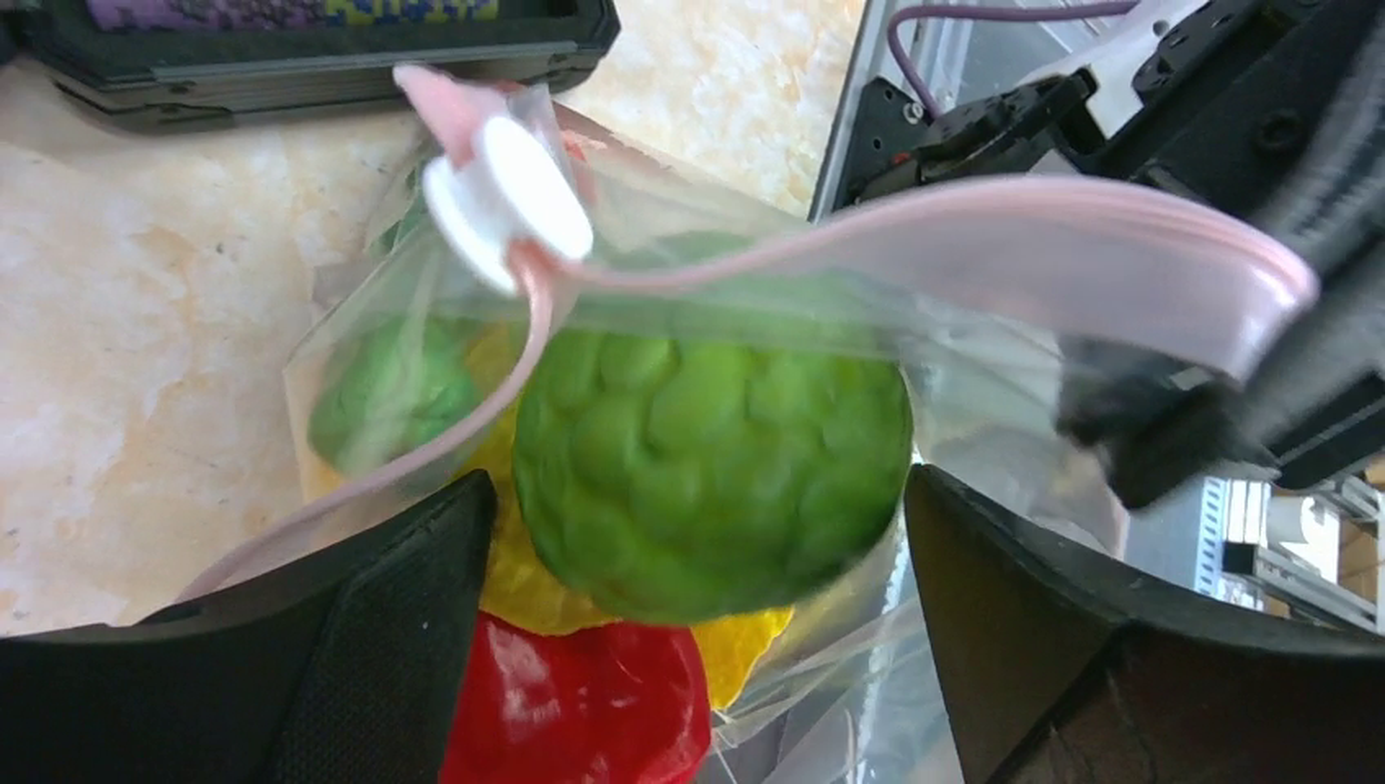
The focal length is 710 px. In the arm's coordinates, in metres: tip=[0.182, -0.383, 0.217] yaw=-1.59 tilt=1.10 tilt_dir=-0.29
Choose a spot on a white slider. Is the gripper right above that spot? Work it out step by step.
White slider: at (502, 200)
Where the gripper would land: (703, 483)
Offset right in the image: about -0.054 m
Offset up in the image: about 0.033 m
Image right, in the arm's axes = (cos(yaw), sin(yaw)) = (cos(-1.59), sin(-1.59)) = (-0.019, -1.000)
Image up, in the arm's axes = (-sin(yaw), cos(yaw)) = (1.000, -0.019)
Move = offset right * image right + offset up * image up = -0.054 * (-0.019, -1.000) + 0.033 * (1.000, -0.019) = (0.034, 0.053) m
Goal = tip + move = (0.182, -0.383) + (0.034, 0.053) = (0.216, -0.330) m
Distance to move = sqrt(0.034^2 + 0.053^2) = 0.063 m
Lined up (within 0.02 m)? 0.063 >= 0.02, so no
